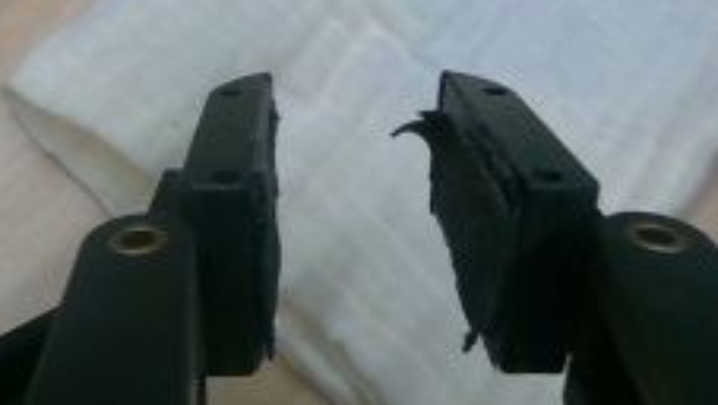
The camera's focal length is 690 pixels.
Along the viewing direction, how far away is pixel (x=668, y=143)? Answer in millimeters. Around 177mm.
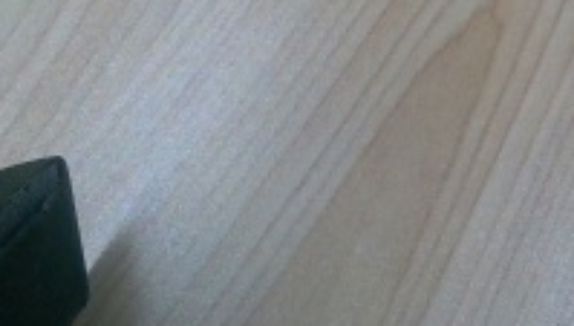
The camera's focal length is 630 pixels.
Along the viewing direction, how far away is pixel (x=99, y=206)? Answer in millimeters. Around 104mm.
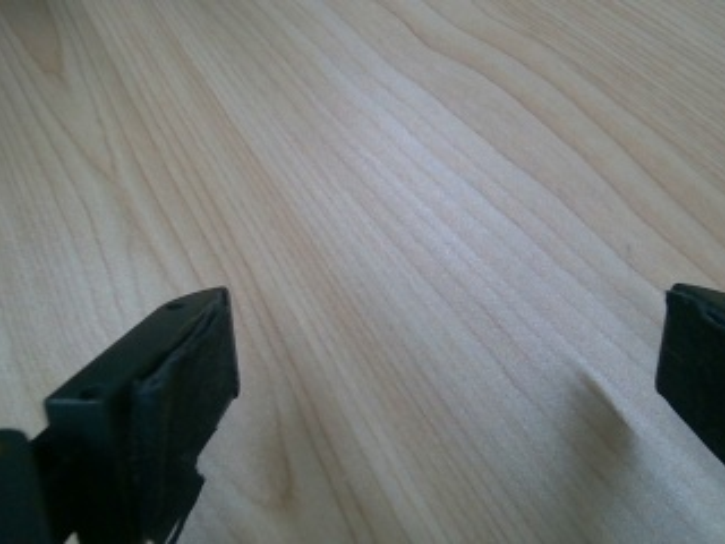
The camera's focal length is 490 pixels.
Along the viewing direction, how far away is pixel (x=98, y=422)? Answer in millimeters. Around 58mm.
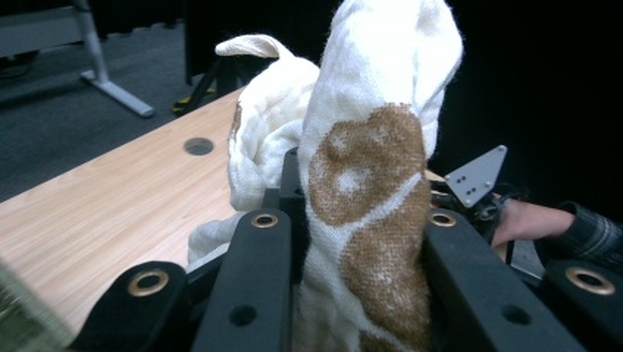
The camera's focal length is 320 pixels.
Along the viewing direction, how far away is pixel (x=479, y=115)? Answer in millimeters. Around 645mm.
